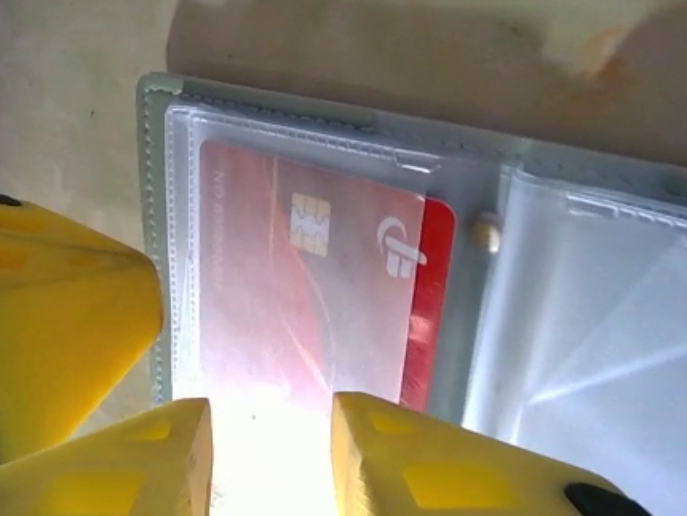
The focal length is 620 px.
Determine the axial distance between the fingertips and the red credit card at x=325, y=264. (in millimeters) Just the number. 35
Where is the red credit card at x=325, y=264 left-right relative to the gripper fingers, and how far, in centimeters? 1.1 right
